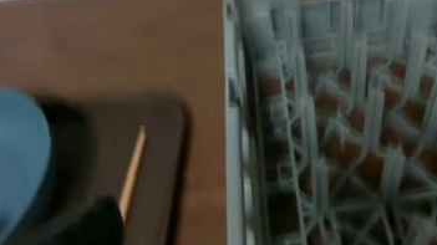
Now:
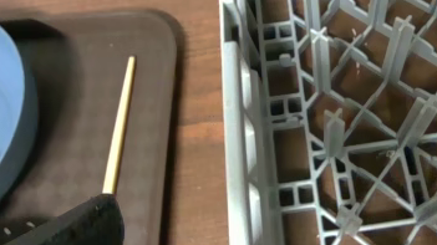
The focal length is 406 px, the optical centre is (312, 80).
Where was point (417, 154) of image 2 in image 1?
[398, 215]
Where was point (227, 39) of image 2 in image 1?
[230, 105]
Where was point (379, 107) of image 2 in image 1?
[362, 176]
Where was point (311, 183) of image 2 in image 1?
[302, 241]
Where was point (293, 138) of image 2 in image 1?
[285, 201]
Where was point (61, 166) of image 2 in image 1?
hidden
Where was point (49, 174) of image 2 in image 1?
hidden
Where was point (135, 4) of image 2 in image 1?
[148, 91]
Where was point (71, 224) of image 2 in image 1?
on the gripper
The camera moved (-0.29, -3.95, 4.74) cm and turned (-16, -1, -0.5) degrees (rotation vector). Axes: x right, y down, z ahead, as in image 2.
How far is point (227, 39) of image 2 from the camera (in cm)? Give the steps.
Same point in image 1: (230, 105)
Lens distortion: small
Corrected for the turn = (230, 105) rotated by (16, 1, 0.5) degrees = (236, -10)
Parallax in y = -10 - 39 = -49 px
Pixels from centre = -10 - 80 = -90 px
Depth = (focal length · move down - pixels from centre · move ahead) / parallax = (406 · (-3.95) - (-90) · 4.74) / (-49) = (-1603.7 - (-426.6)) / (-49) = -1177.1 / (-49) = 24.0 cm
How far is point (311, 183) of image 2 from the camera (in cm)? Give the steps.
Same point in image 1: (302, 241)
Lens distortion: small
Corrected for the turn = (302, 241) rotated by (16, 1, 0.5) degrees = (309, 120)
Parallax in y = 120 - 183 = -63 px
Pixels from centre = 120 - 80 = 40 px
Depth = (focal length · move down - pixels from centre · move ahead) / parallax = (406 · (-3.95) - 40 · 4.74) / (-63) = (-1603.7 - 189.6) / (-63) = -1793.3 / (-63) = 28.5 cm
